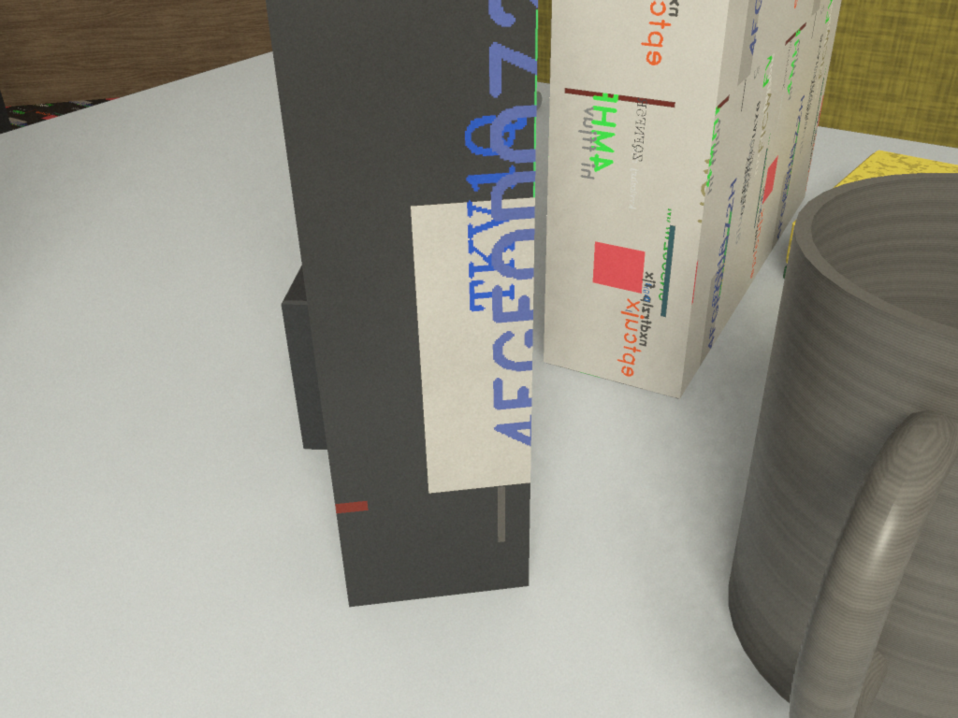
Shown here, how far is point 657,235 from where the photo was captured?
0.885 ft

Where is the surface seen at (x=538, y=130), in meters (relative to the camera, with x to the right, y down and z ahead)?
(0.035, -0.135, 0.529)

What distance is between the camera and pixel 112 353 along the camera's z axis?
32.6 centimetres

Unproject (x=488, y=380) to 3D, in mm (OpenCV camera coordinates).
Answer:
(2, 5, 192)

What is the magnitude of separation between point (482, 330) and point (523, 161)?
0.037 metres

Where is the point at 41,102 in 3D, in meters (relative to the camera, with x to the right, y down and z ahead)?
(-1.470, -0.863, 3.025)

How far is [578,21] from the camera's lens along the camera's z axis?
0.820 feet

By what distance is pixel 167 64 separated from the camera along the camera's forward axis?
305.3 cm

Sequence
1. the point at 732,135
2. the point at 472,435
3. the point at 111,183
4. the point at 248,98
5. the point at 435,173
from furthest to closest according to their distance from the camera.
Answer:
the point at 248,98
the point at 111,183
the point at 732,135
the point at 472,435
the point at 435,173

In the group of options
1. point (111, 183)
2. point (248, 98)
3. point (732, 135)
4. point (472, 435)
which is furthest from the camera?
point (248, 98)

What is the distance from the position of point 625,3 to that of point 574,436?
126mm

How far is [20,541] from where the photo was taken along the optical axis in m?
0.245

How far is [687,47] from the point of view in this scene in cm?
23.9

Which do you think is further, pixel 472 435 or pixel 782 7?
pixel 782 7

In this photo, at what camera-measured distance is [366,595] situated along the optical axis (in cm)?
22.0

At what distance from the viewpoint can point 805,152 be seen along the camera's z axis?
0.401 meters

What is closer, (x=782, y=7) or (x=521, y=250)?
(x=521, y=250)

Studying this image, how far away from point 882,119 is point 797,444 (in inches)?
26.07

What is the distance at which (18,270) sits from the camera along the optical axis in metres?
0.385

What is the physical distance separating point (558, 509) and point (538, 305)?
118mm

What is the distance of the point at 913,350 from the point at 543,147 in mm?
381

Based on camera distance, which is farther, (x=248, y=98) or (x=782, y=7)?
(x=248, y=98)

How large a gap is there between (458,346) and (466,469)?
1.29 inches
